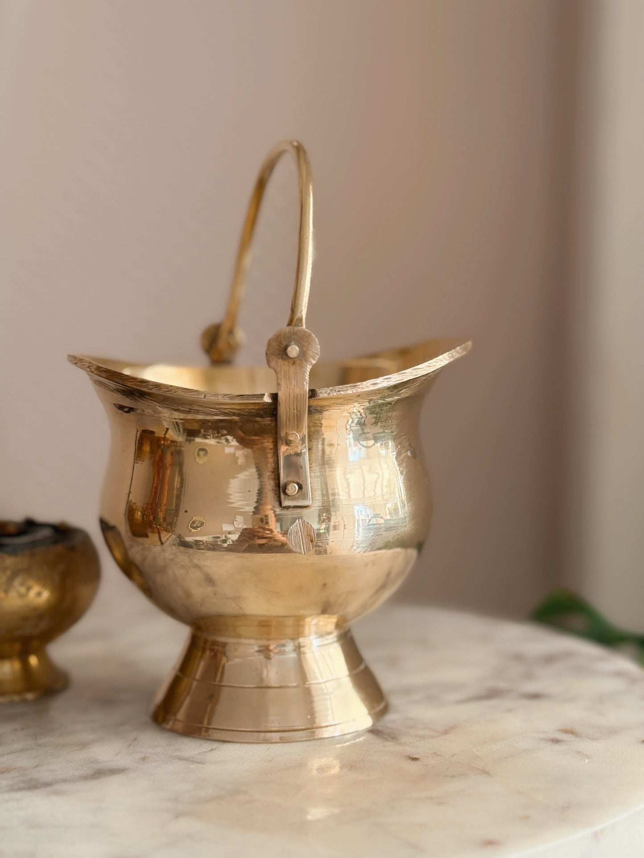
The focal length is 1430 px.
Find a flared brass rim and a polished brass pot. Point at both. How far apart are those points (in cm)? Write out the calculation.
Flared brass rim: at (204, 397), depth: about 39.4 cm
Polished brass pot: at (267, 510), depth: about 39.8 cm
Gap in the image plane: about 3.6 cm
Depth gap = 39.8 - 39.4 = 0.4 cm
Distance = sqrt(gap in the image plane^2 + depth gap^2) = sqrt(3.6^2 + 0.4^2) = 3.6 cm
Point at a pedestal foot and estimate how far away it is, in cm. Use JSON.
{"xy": [270, 689], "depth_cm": 41.7}
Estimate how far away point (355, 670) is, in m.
0.434
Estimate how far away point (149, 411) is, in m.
0.411
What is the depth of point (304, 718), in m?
0.417
